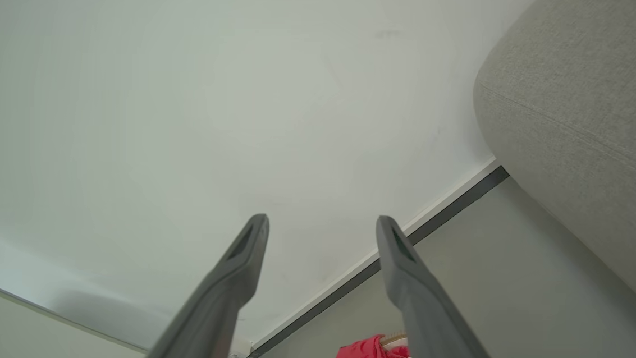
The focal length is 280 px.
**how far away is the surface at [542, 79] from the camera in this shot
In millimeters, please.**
276 mm

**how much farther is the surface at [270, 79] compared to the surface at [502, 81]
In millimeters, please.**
206 mm

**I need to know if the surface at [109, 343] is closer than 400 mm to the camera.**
nope

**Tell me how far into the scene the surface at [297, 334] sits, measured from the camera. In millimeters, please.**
921 mm

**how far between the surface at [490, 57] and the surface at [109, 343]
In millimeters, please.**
1112 mm

